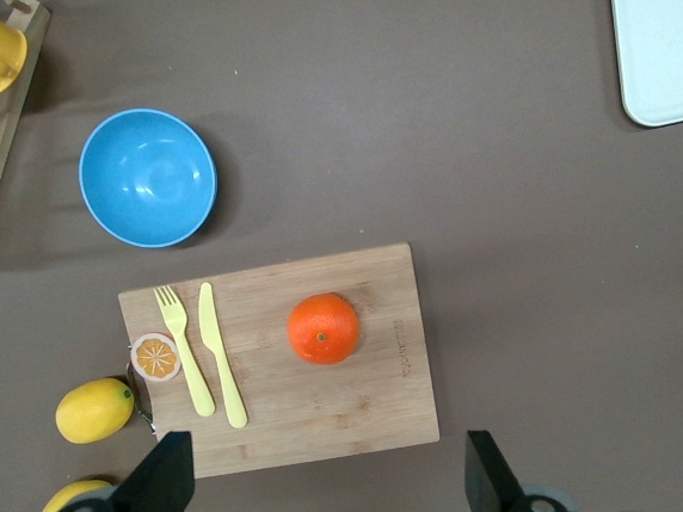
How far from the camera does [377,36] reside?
487 mm

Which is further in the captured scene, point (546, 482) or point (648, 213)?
point (546, 482)

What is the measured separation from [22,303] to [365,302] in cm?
40.3

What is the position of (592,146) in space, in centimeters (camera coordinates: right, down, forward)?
(27.3, -11.9, 49.1)

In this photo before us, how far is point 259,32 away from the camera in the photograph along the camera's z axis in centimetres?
49.3

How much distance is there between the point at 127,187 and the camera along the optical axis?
50.3cm

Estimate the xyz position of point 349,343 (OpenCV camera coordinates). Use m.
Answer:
(0.008, 0.091, 0.482)

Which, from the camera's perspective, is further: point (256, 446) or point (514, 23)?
point (256, 446)

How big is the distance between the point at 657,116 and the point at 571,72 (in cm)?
10.4

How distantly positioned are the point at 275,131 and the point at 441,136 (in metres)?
0.179

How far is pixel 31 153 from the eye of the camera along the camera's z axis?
0.524 m

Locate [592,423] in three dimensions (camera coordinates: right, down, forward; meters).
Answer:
(0.302, 0.201, 0.537)

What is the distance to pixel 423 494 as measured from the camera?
1.843 feet

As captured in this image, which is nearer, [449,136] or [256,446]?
[449,136]

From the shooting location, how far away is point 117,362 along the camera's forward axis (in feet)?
1.822

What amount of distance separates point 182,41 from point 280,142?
14.6 cm

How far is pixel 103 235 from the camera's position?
0.534 metres

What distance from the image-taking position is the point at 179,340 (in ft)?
1.735

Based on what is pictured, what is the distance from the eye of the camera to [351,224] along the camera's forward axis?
0.518m

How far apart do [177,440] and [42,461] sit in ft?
1.900

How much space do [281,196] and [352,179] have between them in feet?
0.267
